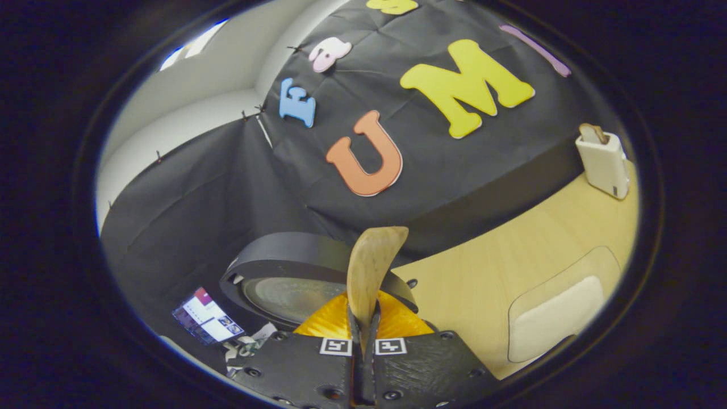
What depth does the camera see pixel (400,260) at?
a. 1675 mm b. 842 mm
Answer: b
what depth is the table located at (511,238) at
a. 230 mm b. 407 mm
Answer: b
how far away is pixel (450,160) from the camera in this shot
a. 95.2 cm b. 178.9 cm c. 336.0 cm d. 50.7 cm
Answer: d
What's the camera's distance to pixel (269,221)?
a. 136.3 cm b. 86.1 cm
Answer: b
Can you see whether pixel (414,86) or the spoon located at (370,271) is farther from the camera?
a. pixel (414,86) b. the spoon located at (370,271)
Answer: a
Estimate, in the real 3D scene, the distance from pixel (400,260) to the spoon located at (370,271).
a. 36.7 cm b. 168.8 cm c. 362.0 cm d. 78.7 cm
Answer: d
